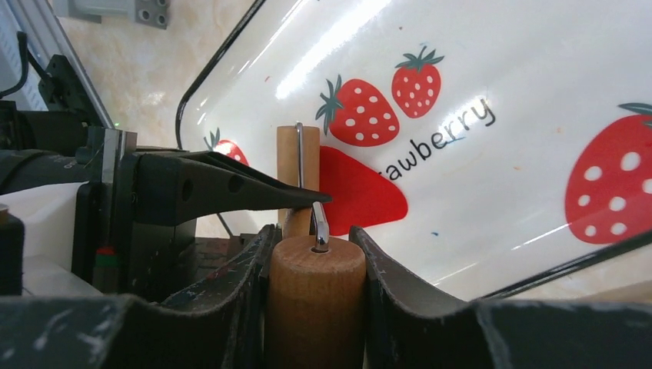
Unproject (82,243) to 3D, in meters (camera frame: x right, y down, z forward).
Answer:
(-0.073, 0.017, 0.099)

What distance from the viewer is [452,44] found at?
8.01 inches

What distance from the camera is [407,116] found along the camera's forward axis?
22.4cm

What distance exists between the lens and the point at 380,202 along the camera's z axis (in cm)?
24.4

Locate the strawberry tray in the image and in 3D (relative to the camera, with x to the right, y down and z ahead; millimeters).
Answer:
[538, 92], at (121, -54, 188)

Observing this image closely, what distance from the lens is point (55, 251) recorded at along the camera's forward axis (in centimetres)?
9.1

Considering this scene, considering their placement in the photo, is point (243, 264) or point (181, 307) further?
point (243, 264)

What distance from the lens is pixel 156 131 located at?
1.149ft

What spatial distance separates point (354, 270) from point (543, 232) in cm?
16.2

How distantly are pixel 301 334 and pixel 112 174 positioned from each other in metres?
0.075

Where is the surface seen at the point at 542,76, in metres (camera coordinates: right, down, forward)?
(0.122, -0.062, 0.185)

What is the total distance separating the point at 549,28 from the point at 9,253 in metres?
0.241

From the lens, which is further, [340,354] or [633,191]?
[633,191]

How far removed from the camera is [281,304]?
0.311 ft

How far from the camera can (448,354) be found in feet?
0.150

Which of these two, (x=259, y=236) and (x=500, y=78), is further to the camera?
(x=500, y=78)

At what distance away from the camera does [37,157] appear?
133 millimetres

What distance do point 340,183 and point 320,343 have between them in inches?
6.55
